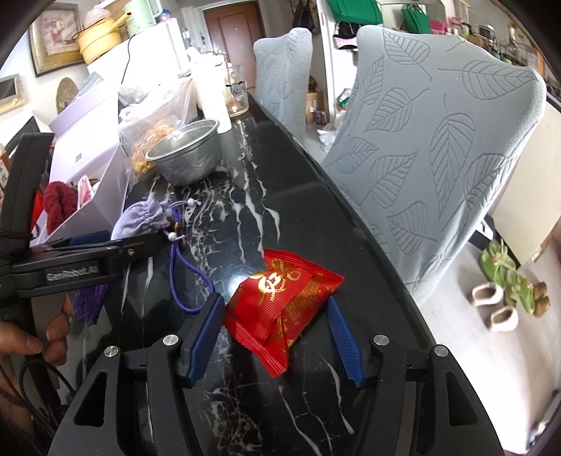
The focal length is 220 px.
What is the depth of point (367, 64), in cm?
33.0
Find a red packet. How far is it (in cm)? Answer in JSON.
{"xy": [273, 304], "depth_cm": 10.2}
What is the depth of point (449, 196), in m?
0.24
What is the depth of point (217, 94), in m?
0.29
